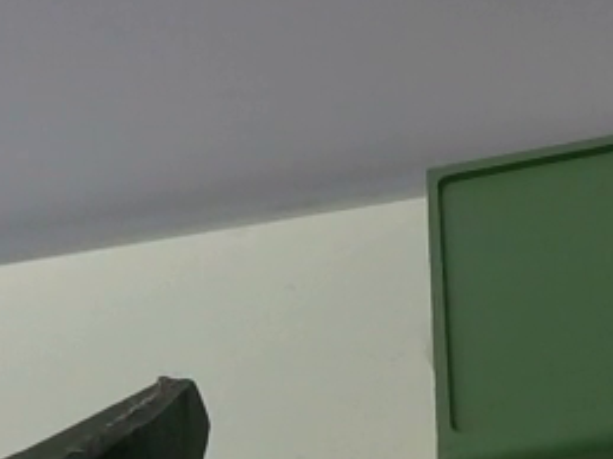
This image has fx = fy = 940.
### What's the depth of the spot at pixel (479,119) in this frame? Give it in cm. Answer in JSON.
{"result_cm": 80.5}

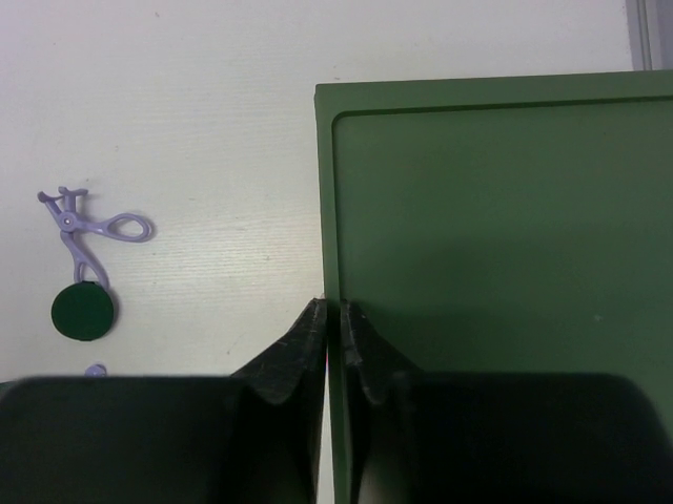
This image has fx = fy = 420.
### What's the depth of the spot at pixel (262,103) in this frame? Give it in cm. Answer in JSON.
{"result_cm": 37.4}

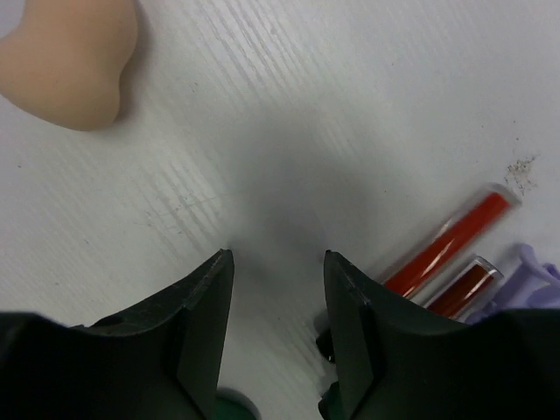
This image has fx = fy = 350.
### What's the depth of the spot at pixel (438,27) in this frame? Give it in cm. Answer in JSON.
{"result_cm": 12.8}

